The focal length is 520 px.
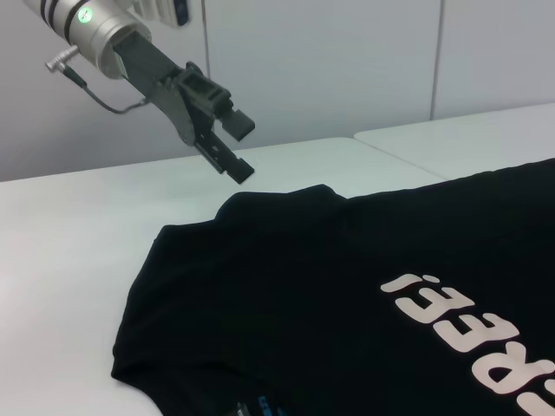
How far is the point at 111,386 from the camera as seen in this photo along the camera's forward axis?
0.326 m

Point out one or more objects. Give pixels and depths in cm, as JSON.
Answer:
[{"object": "pale wall", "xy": [347, 61], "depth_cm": 85.6}]

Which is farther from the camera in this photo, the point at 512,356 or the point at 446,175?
the point at 446,175

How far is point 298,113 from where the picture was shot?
0.869 metres

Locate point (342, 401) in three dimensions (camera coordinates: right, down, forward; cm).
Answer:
(3.4, 11.1, 30.6)

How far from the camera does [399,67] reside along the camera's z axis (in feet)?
2.912

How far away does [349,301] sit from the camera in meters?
0.402

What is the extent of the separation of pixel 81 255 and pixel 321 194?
0.850ft

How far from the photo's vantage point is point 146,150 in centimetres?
82.1

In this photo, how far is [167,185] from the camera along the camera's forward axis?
658mm

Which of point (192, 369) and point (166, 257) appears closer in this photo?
point (192, 369)

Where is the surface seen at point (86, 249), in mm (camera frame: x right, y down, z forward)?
(-186, 38, 500)

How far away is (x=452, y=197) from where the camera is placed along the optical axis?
0.587 metres

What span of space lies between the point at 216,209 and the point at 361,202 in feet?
0.525

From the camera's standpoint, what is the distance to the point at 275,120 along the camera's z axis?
86.2 centimetres

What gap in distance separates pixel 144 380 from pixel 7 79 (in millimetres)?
572

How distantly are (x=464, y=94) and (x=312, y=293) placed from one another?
2.216ft

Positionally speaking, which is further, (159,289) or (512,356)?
(159,289)
